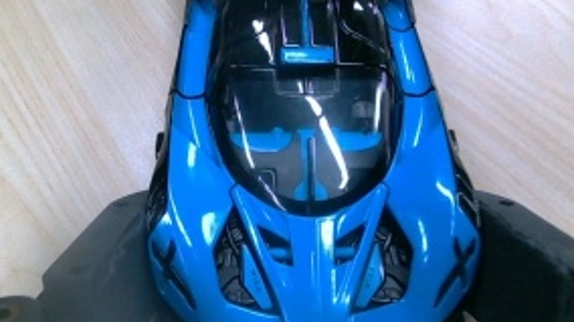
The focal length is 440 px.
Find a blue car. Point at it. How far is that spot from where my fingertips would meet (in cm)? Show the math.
Where the fingertips would meet: pixel (302, 219), depth: about 11.2 cm
Blue car: pixel (314, 219), depth: about 8.6 cm
Ahead = object depth - fingertip depth = 8.6 - 11.2 = -2.6 cm
Right of the fingertips: about 0.0 cm
Down from the fingertips: about -0.1 cm
Total distance = sqrt(ahead^2 + right^2 + down^2) = sqrt((-2.6)^2 + 0.0^2 + (-0.1)^2) = 2.6 cm
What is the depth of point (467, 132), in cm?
12.7
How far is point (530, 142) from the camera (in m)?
0.125
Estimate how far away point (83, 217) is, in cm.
11.5
